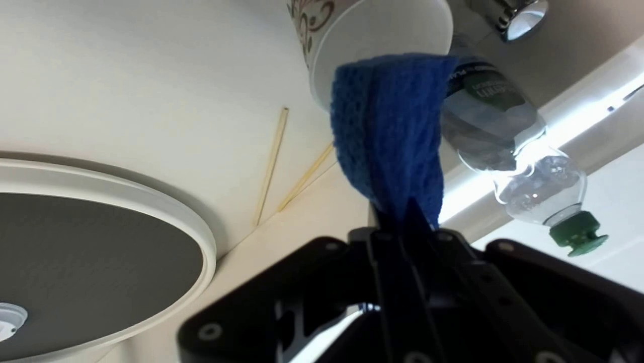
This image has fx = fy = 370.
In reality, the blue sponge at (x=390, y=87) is 4.4 centimeters wide.
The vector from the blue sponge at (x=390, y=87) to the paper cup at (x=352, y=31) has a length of 6.8 centimeters.
